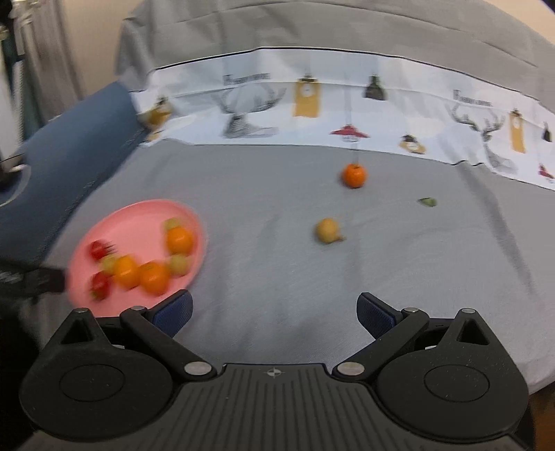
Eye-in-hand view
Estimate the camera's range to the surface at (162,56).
50.6 centimeters
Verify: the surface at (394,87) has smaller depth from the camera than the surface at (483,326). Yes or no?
no
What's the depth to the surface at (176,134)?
54.7 centimeters
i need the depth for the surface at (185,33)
48.1 centimeters
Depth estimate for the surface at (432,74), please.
47.9 centimeters
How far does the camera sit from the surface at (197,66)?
53.6 centimeters
